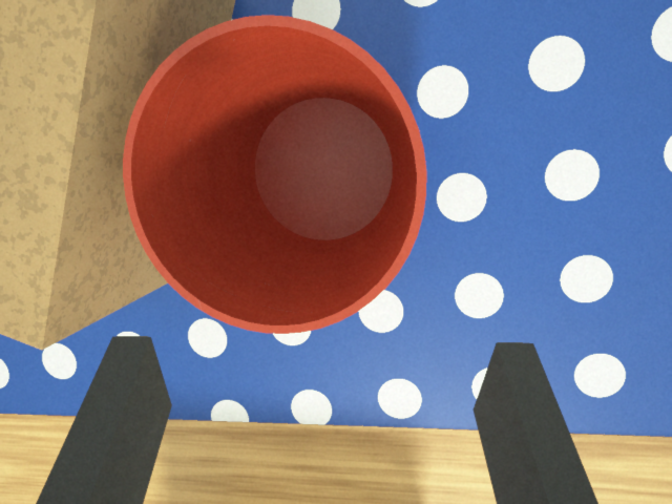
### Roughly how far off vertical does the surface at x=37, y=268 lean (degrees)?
90°.

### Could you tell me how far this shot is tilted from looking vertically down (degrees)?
16°.

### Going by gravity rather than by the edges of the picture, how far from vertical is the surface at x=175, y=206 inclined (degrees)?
3°.

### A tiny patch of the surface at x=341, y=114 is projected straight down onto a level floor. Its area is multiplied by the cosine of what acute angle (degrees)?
0°.

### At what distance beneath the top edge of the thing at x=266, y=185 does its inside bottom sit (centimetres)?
8 cm.

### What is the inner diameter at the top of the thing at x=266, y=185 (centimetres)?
9 cm.

